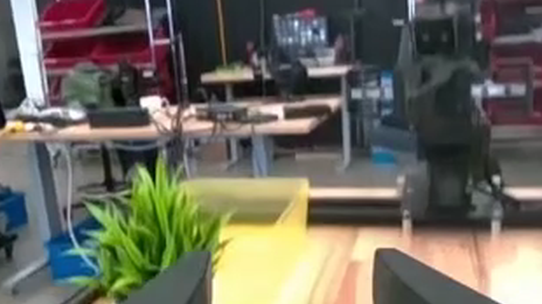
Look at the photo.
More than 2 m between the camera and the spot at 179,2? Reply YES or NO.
YES
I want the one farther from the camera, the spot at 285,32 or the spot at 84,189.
spot at 285,32
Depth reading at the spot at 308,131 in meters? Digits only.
2.0
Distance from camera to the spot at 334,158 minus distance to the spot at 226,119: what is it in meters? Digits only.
1.9
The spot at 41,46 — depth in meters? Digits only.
4.7
